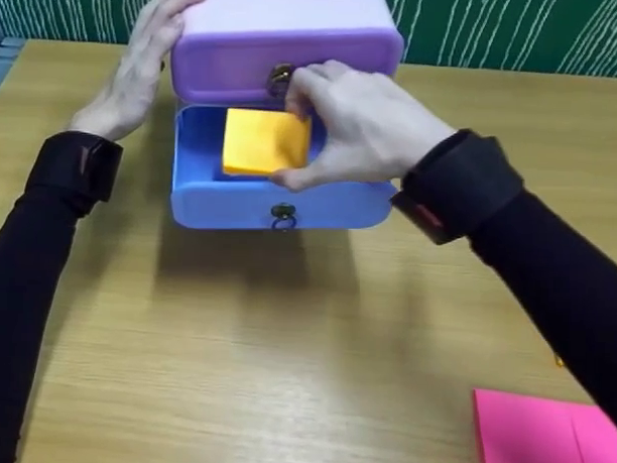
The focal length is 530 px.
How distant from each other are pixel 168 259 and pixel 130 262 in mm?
40

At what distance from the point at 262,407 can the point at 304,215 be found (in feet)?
0.565

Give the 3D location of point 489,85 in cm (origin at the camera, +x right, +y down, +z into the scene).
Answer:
(23.4, -19.5, 75.6)

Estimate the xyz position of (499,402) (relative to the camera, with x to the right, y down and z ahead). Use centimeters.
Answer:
(16.1, 14.7, 50.8)

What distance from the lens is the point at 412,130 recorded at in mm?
397

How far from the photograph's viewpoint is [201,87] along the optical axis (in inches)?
18.25

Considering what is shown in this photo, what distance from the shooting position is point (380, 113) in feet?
1.298

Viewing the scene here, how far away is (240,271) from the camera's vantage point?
1.819ft

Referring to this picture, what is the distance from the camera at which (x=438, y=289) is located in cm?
57.3

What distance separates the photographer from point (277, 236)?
0.586 m

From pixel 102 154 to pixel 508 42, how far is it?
634mm

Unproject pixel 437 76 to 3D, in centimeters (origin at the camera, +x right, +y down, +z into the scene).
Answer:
(17.2, -21.2, 76.4)

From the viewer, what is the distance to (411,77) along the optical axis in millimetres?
764

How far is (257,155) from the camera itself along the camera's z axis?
46.1 centimetres

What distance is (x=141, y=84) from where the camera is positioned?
416 millimetres

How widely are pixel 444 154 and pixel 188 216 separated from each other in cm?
21.4

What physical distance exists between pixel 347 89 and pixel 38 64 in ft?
1.854
